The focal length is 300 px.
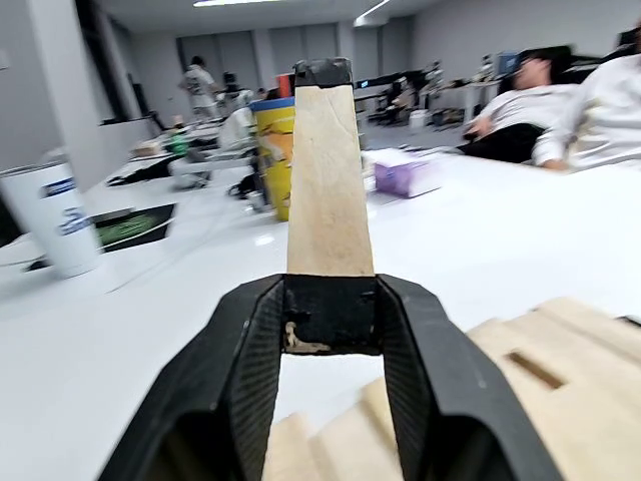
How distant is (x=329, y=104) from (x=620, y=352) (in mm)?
254

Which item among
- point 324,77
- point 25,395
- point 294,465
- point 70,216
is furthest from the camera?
point 70,216

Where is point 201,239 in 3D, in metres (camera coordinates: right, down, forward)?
(-0.233, -0.042, 0.565)

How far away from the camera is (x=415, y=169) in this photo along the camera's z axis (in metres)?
0.606

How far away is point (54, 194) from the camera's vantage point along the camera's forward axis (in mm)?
442

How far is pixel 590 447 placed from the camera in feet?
0.518

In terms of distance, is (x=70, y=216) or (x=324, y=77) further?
(x=70, y=216)

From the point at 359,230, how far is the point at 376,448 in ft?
0.466

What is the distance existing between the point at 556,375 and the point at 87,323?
46.6 centimetres

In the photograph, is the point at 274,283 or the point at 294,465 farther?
the point at 294,465

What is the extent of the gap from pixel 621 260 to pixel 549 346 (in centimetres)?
22.1

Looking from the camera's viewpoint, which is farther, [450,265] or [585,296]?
[450,265]

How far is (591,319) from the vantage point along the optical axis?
0.239 metres

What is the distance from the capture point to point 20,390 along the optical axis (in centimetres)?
27.7

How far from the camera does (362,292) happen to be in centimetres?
9.2

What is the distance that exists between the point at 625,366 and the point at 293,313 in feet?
0.781

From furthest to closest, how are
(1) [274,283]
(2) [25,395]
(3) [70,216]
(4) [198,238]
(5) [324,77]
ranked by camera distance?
(4) [198,238]
(3) [70,216]
(2) [25,395]
(5) [324,77]
(1) [274,283]

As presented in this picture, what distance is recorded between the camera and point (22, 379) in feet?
0.953

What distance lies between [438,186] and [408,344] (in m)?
0.659

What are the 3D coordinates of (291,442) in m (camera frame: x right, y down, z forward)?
(-0.021, 0.110, 0.186)

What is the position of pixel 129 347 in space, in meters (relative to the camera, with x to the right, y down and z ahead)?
(-0.204, 0.088, 0.315)

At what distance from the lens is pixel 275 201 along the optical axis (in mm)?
586

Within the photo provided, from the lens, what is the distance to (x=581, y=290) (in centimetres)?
30.6
